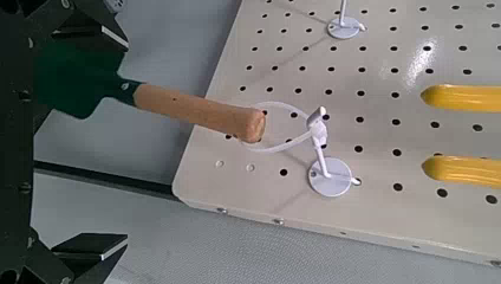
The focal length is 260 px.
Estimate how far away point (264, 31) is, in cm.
30.5
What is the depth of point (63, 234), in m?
0.263
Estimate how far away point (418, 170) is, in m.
0.193
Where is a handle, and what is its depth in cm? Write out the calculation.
Pixel: (463, 169)
Opposite edges: (460, 182), (464, 157)
Apparent span = √((464 − 460)² + (182 − 157)²) = 25 px
True span ≈ 1.1 cm
Distance = focal length × true span / apparent span = 260 × 1.1 / 25 = 11.4 cm
